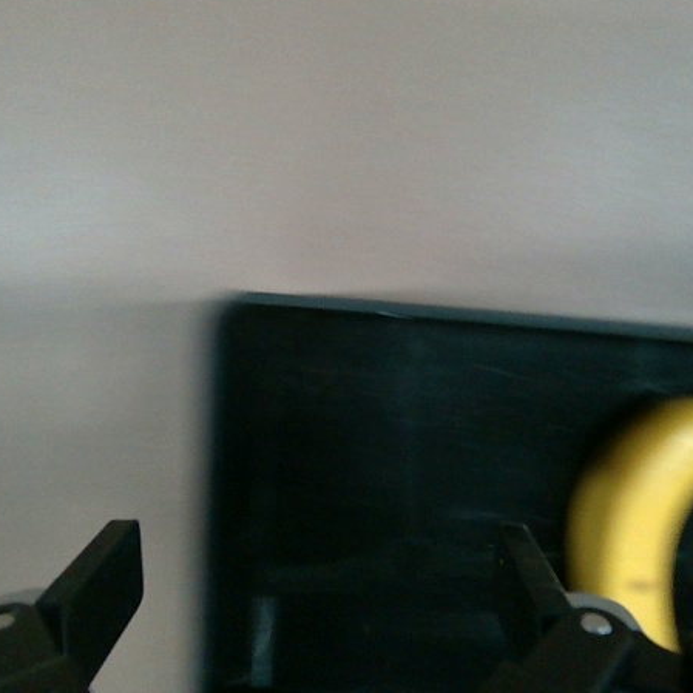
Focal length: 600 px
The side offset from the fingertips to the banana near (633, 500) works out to 5.5 in to the right.
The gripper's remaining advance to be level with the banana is 4.3 in.
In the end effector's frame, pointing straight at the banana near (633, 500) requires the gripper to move down.
